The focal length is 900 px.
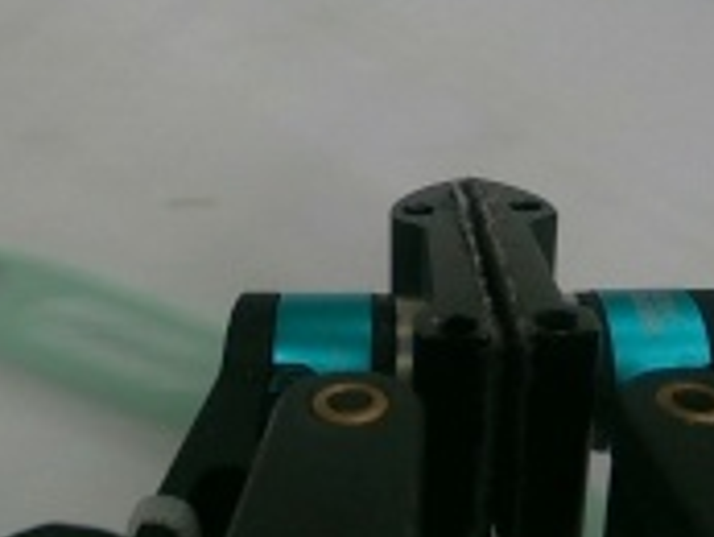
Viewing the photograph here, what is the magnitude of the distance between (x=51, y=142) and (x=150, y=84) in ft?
0.061

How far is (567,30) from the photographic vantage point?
157mm

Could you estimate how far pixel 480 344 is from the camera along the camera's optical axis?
7.2 centimetres

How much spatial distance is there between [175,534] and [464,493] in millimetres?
24

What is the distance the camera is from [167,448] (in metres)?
0.121

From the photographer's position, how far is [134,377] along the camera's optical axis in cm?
12.5

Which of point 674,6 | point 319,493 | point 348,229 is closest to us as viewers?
point 319,493

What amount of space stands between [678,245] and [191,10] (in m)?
0.091

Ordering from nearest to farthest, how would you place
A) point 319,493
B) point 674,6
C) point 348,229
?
point 319,493, point 348,229, point 674,6

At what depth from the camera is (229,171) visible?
141 millimetres

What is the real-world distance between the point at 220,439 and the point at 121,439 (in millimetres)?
55

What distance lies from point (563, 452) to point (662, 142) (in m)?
0.088

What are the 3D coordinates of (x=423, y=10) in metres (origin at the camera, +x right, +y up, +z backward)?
(0.012, 0.046, -0.157)

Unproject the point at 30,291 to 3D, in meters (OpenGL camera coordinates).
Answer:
(-0.047, -0.003, -0.131)

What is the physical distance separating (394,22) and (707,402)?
10.6 centimetres

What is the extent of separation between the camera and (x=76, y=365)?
12.6 centimetres

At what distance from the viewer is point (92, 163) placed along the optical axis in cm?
14.1

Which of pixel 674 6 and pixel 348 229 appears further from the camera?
pixel 674 6

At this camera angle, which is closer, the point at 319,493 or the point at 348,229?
the point at 319,493

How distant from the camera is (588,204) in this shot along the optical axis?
140mm

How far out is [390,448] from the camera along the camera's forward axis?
62 mm

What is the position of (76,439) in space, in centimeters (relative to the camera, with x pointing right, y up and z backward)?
(-3.7, -2.3, -12.1)
